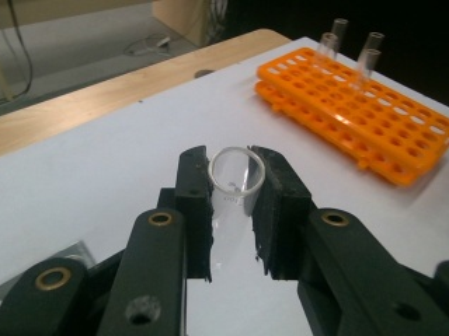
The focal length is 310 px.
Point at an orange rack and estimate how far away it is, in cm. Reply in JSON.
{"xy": [382, 128], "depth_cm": 35.7}
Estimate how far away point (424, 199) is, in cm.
35.2
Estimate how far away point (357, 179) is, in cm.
36.6
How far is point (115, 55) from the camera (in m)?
1.779
